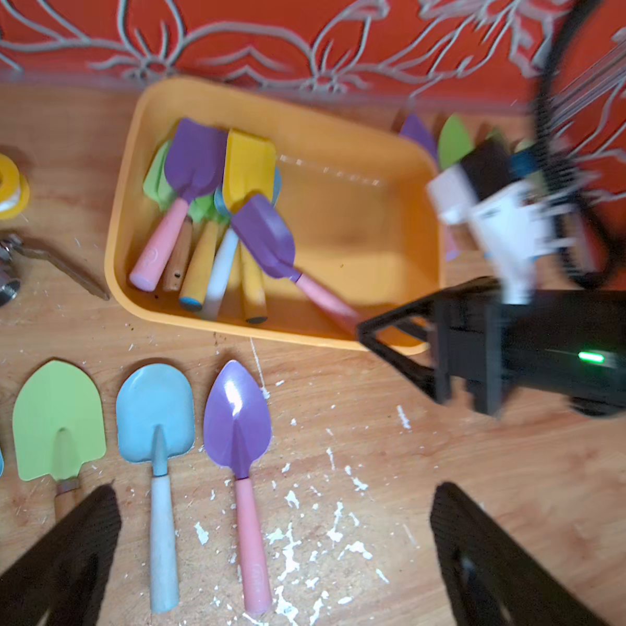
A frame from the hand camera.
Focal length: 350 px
Would the gripper still be short of the purple shovel at 258,225 after advancing 200 millimeters in the direction it points? yep
Check the distance from my fingertips to the storage box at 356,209. In millimeters, please. ~427 millimeters
gripper has to go right for the purple shovel at 258,225? nope
